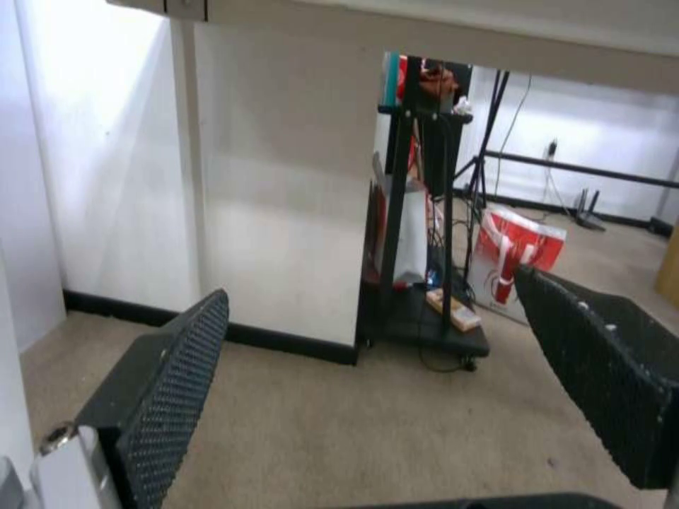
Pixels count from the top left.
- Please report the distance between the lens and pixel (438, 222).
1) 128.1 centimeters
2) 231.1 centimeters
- 1
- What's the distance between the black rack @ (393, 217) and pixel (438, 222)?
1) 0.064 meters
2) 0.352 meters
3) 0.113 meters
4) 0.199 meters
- 2
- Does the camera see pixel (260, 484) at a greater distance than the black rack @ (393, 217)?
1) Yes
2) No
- 2
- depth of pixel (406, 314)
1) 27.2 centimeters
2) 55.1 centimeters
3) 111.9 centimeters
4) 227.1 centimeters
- 3
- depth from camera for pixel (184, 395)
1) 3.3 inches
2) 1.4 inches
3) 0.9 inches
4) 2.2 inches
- 1
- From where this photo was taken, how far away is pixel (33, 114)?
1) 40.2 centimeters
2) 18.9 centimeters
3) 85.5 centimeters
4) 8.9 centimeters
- 3
